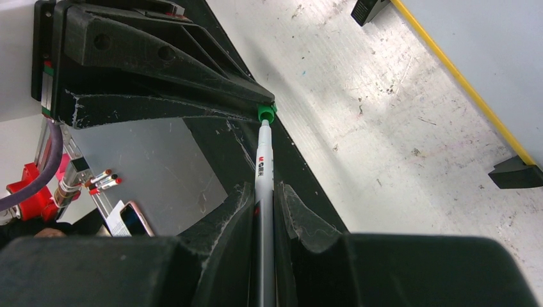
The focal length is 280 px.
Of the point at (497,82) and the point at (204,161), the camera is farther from the point at (204,161).
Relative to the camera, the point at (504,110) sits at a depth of 6.3 inches.
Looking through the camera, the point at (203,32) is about 7.9 inches away.
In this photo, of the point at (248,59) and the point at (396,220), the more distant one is the point at (248,59).
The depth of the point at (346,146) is 10.2 inches.
